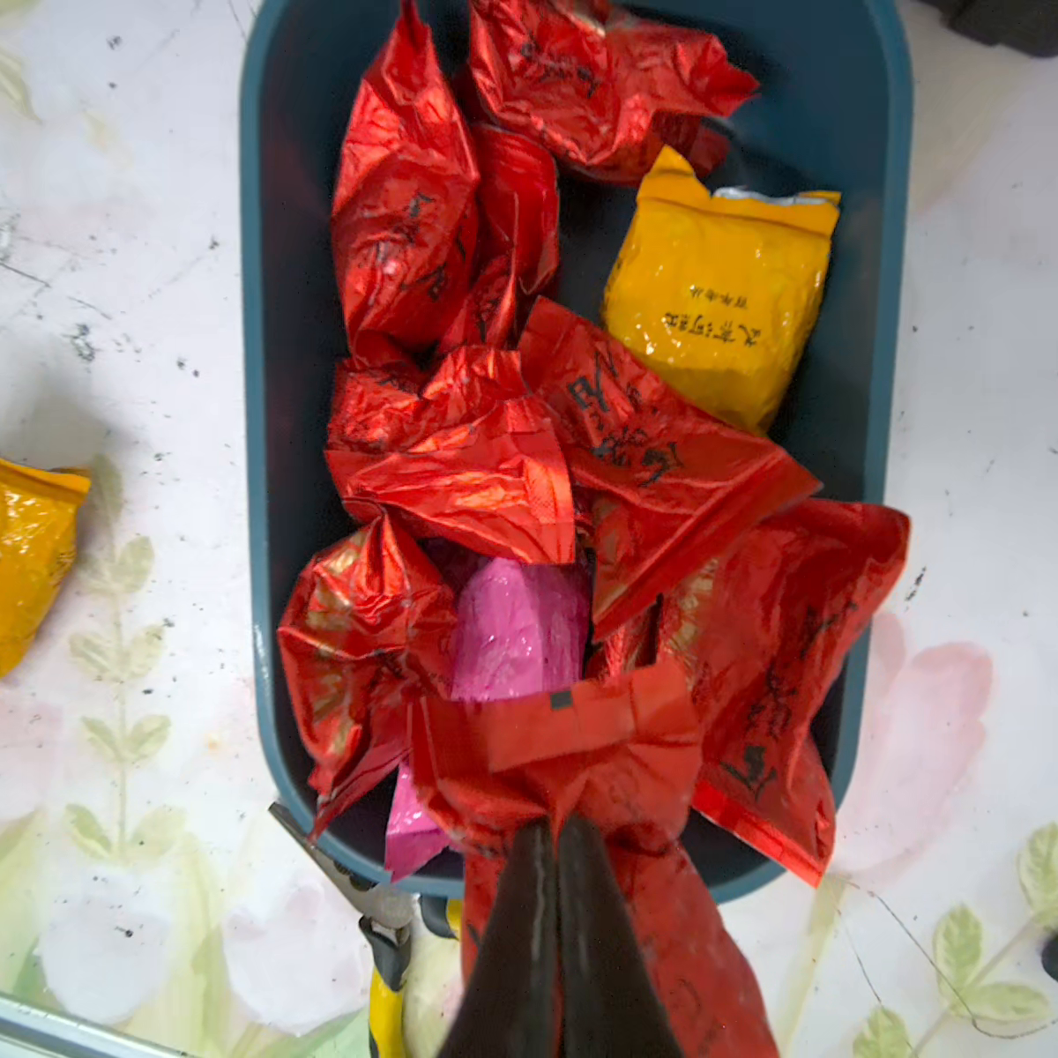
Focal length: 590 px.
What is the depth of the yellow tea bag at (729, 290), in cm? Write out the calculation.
Real size ≈ 5.8 cm
Edges: (620, 254), (814, 319)
Size in the image = √((814 - 620)² + (319 - 254)²) = 205 px
Depth = focal length × real size / size in the image = 590 × 5.8 / 205 = 16.7 cm
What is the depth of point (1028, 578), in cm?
21.8
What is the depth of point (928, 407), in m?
0.213
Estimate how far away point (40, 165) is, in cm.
21.9
